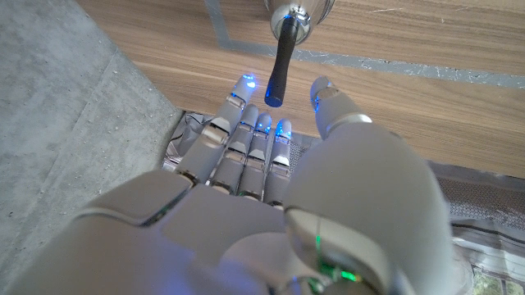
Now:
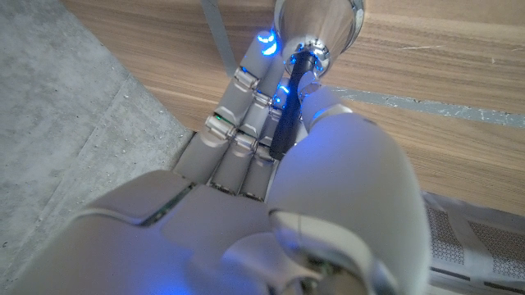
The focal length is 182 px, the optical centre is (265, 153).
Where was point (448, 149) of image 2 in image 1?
[414, 108]
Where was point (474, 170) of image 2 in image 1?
[436, 127]
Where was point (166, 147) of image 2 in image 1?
[157, 126]
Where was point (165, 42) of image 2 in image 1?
[156, 11]
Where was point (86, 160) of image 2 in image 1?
[81, 135]
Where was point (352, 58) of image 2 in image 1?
[332, 22]
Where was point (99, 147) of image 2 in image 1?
[92, 122]
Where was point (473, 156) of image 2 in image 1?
[434, 114]
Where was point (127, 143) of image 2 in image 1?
[119, 120]
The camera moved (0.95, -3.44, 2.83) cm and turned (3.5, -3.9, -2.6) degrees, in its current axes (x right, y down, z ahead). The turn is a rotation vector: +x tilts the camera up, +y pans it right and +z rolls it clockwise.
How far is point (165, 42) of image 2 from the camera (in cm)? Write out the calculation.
Match in image 1: (156, 11)
Lens distortion: small, but non-square pixels can throw off triangulation
Depth ≈ 24.5 cm
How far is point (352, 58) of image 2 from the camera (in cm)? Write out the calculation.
Match in image 1: (332, 22)
Lens distortion: small, but non-square pixels can throw off triangulation
Depth ≈ 18.4 cm
